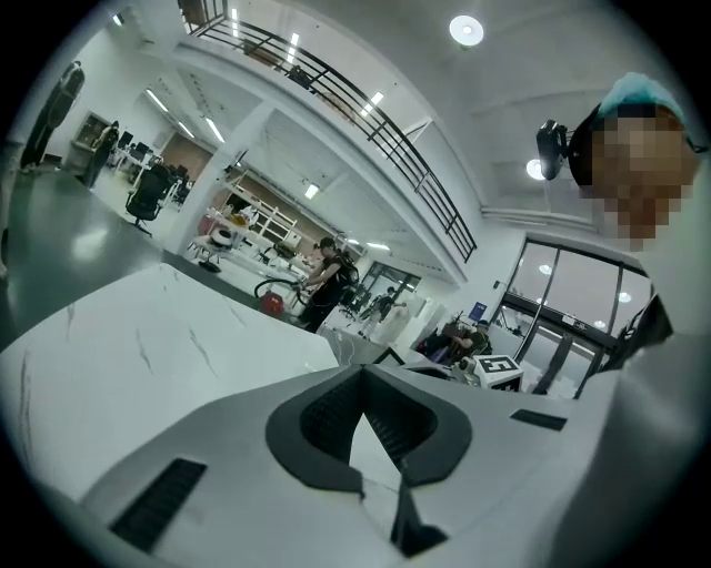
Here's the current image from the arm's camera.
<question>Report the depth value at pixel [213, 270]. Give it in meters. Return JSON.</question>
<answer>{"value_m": 2.097}</answer>
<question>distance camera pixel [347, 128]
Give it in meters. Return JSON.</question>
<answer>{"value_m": 1.852}</answer>
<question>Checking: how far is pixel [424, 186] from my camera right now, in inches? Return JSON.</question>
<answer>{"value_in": 119.9}</answer>
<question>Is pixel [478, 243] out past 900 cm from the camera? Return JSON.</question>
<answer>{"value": false}</answer>
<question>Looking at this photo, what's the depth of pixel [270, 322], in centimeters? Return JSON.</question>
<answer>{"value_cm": 55.2}</answer>
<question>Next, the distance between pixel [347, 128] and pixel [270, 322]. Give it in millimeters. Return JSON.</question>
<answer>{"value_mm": 2658}</answer>
